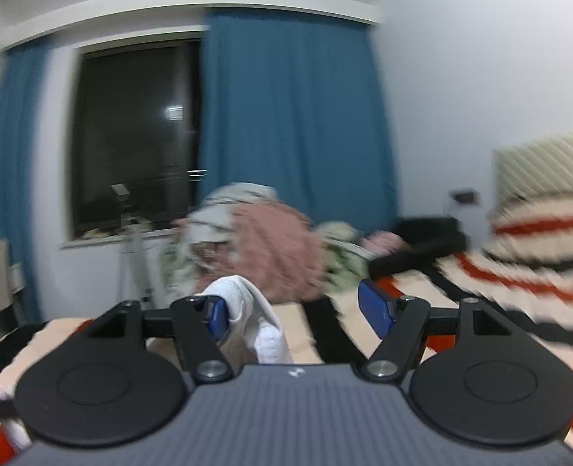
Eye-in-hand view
**Question:** What's the camera depth reading for the spot at (396, 283)? (Unit: m)
**Answer:** ~0.74 m

**Question:** Checking: how far is the spot at (395, 359) from my camera right now? (Unit: m)
**Answer:** ~0.06 m

**Question:** distance camera the spot at (304, 74)
(Unit: m)
**Answer:** ~1.82 m

**Question:** How far back from the lens is the spot at (285, 131)? (Unit: m)
**Answer:** ~1.81 m

**Question:** Compare the spot at (315, 144) with the spot at (498, 75): which one is closer to the camera?
**Answer:** the spot at (498, 75)

**Question:** How far from the camera would you say the spot at (307, 284) is? (Unit: m)
**Answer:** ~1.28 m

